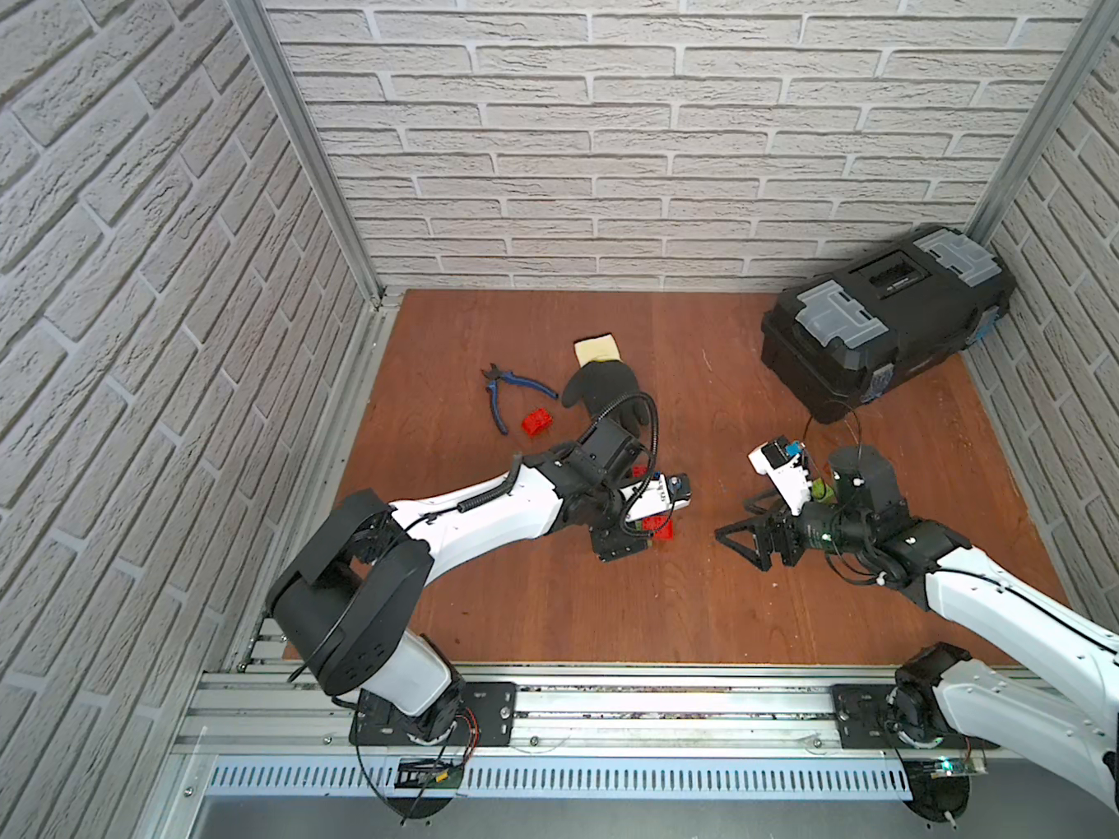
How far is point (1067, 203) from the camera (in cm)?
92.6
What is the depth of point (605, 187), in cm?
108.3
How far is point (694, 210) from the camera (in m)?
1.124
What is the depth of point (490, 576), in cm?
87.1
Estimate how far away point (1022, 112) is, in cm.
97.0
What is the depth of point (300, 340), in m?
1.003
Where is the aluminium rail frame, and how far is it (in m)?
(584, 737), 0.745 m
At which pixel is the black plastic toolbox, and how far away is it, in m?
(842, 337), 0.927 m
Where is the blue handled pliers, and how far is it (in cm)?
(494, 377), 107.5 cm
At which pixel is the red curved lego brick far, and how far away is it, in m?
(539, 420), 1.018 m
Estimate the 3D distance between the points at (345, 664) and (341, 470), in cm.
62.8
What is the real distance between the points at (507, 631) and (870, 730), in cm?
48.4
